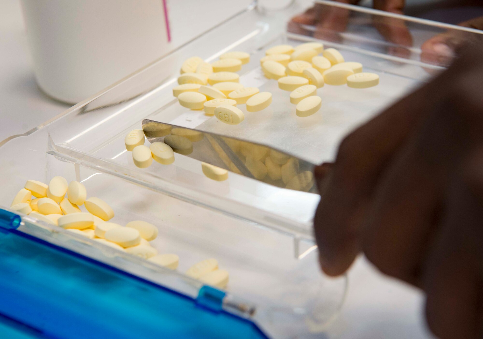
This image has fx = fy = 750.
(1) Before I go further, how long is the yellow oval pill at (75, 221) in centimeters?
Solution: 1.4
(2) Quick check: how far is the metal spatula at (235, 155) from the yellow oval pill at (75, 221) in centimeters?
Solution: 6.9
